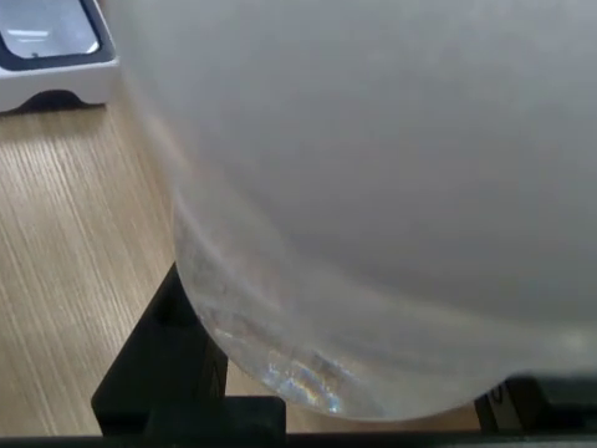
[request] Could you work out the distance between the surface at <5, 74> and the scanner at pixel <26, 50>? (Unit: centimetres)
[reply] roughly 2.4 centimeters
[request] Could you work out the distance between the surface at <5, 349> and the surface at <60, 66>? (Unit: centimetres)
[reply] roughly 21.5 centimeters
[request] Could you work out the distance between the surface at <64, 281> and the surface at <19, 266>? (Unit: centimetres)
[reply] roughly 3.2 centimeters
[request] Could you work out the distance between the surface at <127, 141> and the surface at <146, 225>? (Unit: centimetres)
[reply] roughly 8.6 centimeters
